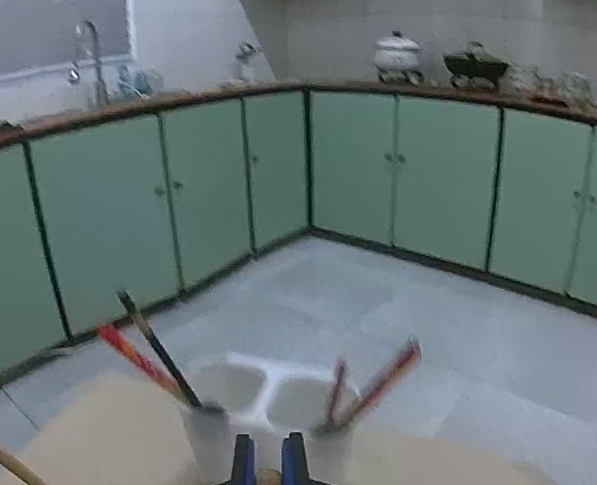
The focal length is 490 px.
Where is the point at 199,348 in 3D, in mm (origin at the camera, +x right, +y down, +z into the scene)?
(-332, 353, 1599)

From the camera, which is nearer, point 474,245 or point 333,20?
point 474,245

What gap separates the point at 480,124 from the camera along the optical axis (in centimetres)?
184.8

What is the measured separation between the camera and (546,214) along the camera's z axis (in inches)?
69.76

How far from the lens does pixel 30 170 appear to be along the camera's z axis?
1.334 m

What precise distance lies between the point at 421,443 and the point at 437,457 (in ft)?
0.087

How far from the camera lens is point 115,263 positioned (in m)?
1.642

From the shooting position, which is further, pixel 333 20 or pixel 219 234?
pixel 333 20

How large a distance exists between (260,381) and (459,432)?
97.9 cm

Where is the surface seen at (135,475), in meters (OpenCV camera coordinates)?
(-0.170, 0.240, 0.449)

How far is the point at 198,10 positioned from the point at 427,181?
1.463 metres

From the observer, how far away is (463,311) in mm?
1809

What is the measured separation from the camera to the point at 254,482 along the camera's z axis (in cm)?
10.1

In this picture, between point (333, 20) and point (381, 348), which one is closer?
point (381, 348)

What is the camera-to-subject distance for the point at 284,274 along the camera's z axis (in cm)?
213.3

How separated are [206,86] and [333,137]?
74.6 cm

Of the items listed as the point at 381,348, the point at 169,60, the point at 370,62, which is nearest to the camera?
the point at 381,348

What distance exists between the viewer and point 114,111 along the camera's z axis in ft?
5.001

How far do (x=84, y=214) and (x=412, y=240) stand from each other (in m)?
1.416

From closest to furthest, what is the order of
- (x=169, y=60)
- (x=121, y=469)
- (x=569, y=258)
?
(x=121, y=469)
(x=569, y=258)
(x=169, y=60)

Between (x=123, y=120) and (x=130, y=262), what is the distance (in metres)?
0.504

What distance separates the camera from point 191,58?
2387mm

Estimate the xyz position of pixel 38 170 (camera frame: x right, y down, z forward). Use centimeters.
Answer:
(-78.7, -24.8, 135.3)
